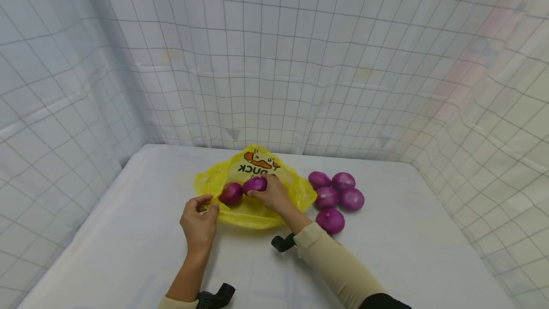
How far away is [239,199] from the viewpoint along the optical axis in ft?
1.868

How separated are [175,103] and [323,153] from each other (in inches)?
22.28

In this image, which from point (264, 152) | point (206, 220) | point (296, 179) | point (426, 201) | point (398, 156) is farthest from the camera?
point (398, 156)

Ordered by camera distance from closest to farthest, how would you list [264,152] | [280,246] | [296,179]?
1. [280,246]
2. [296,179]
3. [264,152]

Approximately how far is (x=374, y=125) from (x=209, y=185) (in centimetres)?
60.9

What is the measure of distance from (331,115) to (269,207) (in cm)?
43.4

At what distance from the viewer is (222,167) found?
530mm

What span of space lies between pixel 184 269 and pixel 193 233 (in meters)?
0.064

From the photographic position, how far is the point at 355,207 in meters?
0.586

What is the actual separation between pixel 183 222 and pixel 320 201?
0.354 metres

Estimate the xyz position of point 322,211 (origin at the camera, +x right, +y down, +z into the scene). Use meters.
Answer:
(0.109, 0.172, 0.567)

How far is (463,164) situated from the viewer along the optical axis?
0.582m

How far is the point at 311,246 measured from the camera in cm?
39.4

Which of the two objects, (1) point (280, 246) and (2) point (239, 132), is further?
(2) point (239, 132)

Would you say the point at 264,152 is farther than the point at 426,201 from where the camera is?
No

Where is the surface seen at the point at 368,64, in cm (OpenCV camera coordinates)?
(24.9, -29.3, 60.3)

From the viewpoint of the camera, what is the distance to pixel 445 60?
588 millimetres

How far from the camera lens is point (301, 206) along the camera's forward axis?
51.0 cm

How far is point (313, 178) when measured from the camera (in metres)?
0.648

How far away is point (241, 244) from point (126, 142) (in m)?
0.497

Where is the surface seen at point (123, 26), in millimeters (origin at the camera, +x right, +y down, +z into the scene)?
(-384, -342, 494)

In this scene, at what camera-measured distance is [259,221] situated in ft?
1.554

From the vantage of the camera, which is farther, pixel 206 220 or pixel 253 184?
pixel 253 184
